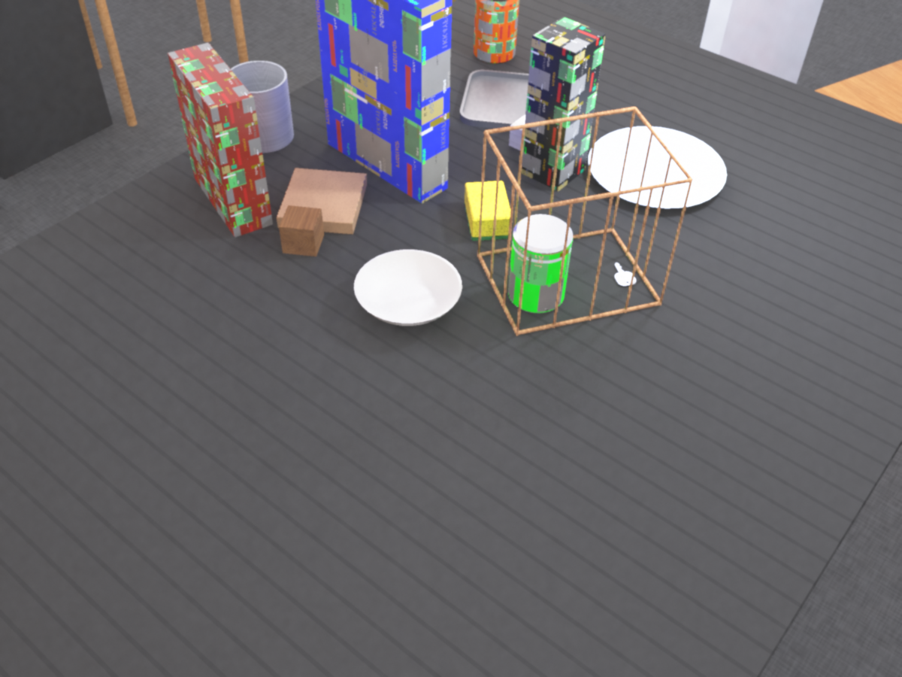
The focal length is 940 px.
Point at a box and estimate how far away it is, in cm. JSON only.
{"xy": [327, 196], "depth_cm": 134.5}
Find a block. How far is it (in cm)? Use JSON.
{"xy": [301, 230], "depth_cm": 125.4}
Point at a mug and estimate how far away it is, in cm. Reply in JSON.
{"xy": [268, 101], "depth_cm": 139.2}
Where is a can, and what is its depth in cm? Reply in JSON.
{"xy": [539, 263], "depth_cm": 115.1}
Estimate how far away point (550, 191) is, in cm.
139.8
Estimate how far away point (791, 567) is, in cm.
96.6
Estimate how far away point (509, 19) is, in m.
1.588
